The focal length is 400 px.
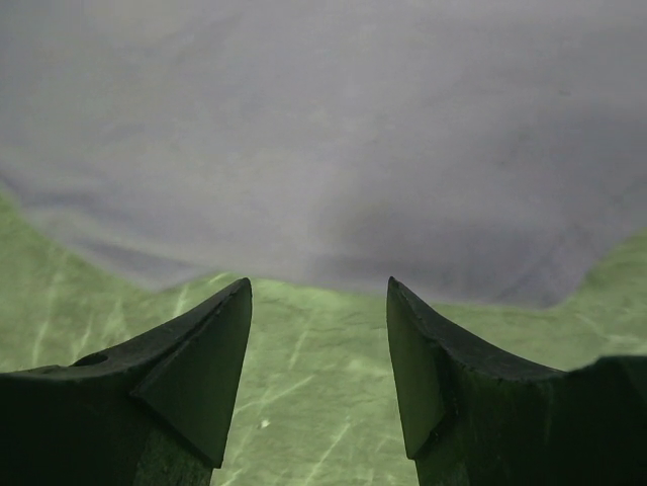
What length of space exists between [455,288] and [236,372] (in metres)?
0.124

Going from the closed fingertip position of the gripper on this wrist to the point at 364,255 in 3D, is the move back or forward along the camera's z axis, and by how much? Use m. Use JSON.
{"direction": "forward", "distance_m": 0.060}

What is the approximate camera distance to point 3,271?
258mm

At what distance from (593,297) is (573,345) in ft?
0.094

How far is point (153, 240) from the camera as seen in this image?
0.753 ft

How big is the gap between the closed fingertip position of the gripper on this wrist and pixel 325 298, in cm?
7.3

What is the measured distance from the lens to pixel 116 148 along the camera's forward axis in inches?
8.46

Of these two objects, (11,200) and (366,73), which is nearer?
(366,73)

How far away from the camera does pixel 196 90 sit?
19.7 centimetres

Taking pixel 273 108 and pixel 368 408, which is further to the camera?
pixel 368 408

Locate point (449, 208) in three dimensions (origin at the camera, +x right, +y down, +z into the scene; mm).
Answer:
(57, -16, 193)

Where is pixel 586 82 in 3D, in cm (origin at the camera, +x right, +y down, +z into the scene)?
(10.8, -6.7, 16.6)

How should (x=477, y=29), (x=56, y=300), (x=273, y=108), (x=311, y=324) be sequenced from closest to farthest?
1. (x=477, y=29)
2. (x=273, y=108)
3. (x=311, y=324)
4. (x=56, y=300)

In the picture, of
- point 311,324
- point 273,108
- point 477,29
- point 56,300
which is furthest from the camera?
point 56,300

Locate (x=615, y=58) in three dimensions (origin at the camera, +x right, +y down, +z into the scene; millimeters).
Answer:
(116, -75, 161)

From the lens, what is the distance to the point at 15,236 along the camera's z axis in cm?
24.7

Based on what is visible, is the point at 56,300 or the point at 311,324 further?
the point at 56,300

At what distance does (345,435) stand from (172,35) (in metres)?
0.246

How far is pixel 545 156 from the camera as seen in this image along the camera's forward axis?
17.8cm

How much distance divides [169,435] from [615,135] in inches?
7.82

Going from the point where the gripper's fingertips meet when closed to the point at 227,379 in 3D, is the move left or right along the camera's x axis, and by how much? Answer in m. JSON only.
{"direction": "left", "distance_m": 0.025}

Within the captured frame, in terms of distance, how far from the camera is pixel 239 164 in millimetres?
205

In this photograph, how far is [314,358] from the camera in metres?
0.235

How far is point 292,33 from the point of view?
0.592 ft

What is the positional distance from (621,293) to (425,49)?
0.149m

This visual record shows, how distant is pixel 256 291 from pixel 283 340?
0.035 metres

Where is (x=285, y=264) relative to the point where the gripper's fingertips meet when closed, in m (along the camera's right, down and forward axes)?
(-0.020, -0.006, 0.070)
